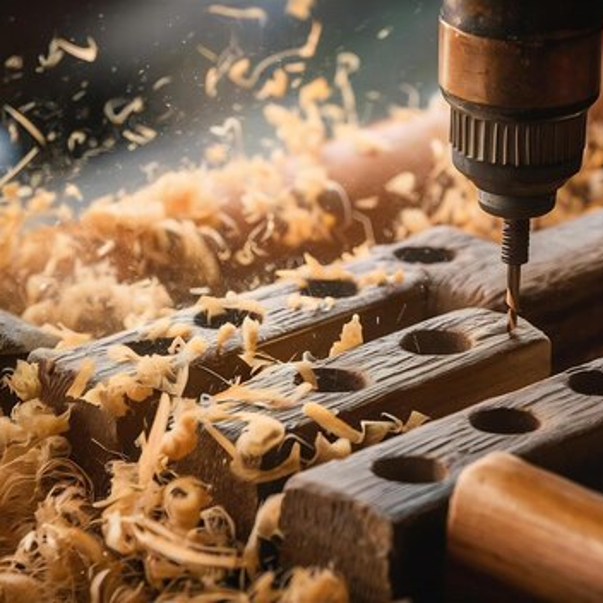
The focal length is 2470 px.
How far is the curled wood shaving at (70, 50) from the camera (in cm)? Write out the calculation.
Opposite edges: (39, 57), (99, 49)
True size ≈ 2.4 cm
Size in pixels = sqrt((99 - 39)^2 + (57 - 49)^2) = 61 px
Depth = focal length * true size / size in pixels = 2470 * 2.4 / 61 = 97.2 cm
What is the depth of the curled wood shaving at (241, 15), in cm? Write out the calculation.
Opposite edges: (208, 6), (267, 19)
True size ≈ 2.6 cm
Size in pixels = sqrt((267 - 208)^2 + (19 - 6)^2) = 60 px
Depth = focal length * true size / size in pixels = 2470 * 2.6 / 60 = 107.0 cm
